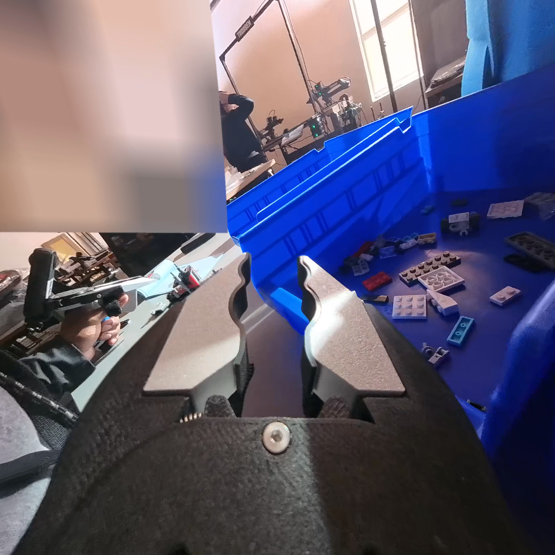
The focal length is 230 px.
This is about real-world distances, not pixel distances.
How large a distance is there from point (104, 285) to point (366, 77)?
3959 millimetres

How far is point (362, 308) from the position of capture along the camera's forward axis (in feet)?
0.305

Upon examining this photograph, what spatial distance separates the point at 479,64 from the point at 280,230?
12.08 inches

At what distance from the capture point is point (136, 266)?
1607 mm

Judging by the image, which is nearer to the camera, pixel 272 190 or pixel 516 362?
pixel 516 362

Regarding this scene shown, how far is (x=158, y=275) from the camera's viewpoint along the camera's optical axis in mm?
621

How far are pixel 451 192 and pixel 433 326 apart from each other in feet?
0.733

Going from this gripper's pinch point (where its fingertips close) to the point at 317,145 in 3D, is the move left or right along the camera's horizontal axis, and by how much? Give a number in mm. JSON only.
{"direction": "right", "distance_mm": 494}

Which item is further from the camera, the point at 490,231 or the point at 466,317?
the point at 490,231

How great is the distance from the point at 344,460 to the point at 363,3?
4.254 m

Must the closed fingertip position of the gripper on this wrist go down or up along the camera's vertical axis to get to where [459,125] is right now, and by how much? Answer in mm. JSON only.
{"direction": "up", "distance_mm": 155}

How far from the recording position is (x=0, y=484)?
0.172 meters

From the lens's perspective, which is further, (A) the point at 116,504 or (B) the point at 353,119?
(B) the point at 353,119

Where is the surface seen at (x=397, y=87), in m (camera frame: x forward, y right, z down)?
(2.852, 1.464, -2.331)

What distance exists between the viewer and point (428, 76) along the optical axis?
8.329 feet

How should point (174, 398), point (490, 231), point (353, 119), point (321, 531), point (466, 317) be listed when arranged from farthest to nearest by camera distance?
point (353, 119) > point (490, 231) > point (466, 317) > point (174, 398) > point (321, 531)

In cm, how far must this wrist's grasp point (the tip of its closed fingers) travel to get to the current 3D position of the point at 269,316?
14.4

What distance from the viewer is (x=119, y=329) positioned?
0.461 m

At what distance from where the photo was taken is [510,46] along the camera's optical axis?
0.709ft

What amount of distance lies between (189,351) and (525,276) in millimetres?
229

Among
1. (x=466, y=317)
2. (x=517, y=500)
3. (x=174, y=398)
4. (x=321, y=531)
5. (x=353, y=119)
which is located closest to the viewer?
(x=321, y=531)

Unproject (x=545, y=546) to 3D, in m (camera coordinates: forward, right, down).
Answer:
(0.087, 0.101, 0.101)

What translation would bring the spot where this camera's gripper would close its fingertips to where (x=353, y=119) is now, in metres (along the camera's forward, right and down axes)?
(2.659, 0.918, -1.890)

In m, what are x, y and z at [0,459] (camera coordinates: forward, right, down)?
(0.184, -0.219, 0.144)

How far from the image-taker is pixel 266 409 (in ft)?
0.618

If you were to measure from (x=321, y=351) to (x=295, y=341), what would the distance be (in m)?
0.162

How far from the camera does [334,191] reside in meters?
0.260
